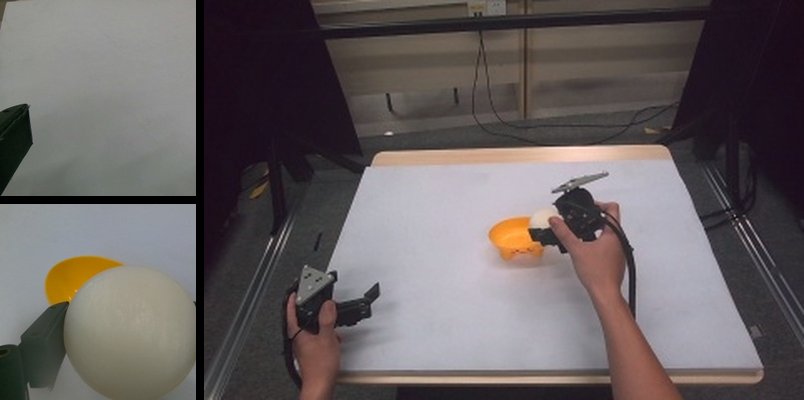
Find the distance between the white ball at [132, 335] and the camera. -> Approximately 68 millimetres.
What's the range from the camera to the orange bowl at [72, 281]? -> Approximately 192 millimetres.
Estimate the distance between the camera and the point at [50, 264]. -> Approximately 265 millimetres.
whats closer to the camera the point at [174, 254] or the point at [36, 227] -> The point at [174, 254].
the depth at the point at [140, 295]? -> Approximately 73 millimetres.
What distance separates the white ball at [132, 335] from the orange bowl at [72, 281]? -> Approximately 135 millimetres.
